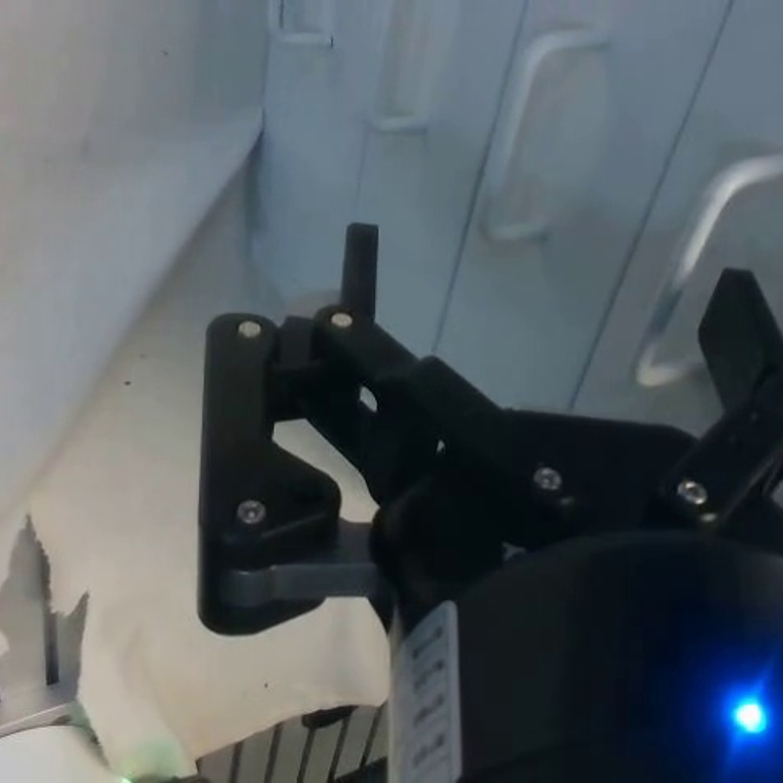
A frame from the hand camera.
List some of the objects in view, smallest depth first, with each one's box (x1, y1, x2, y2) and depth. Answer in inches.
- white drawer cabinet: [439, 0, 726, 408]; 11.5 in
- white drawer cabinet: [356, 0, 527, 352]; 13.9 in
- white drawer cabinet: [250, 0, 375, 302]; 18.0 in
- white cloth sheet: [31, 188, 388, 778]; 24.6 in

